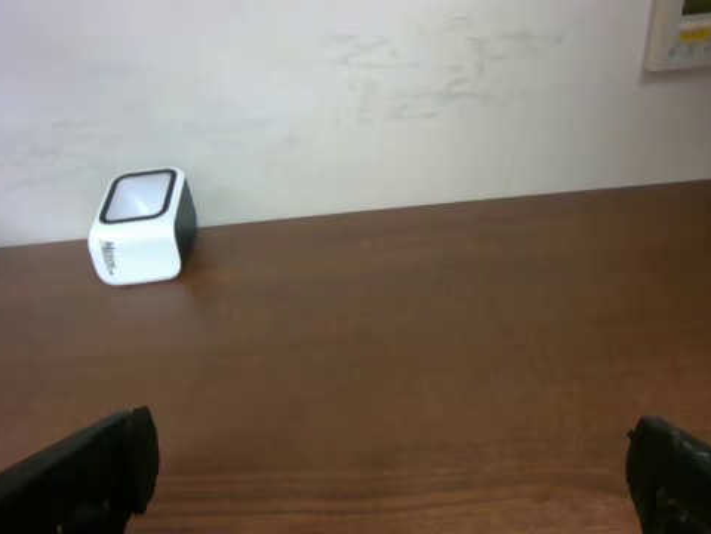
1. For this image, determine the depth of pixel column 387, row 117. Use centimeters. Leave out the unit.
57
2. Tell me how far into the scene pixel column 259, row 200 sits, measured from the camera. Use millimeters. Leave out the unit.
630
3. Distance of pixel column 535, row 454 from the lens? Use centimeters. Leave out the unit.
28
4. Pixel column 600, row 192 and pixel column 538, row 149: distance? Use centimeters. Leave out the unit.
10
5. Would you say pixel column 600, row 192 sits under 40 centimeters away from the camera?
no
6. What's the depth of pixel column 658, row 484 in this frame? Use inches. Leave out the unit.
3
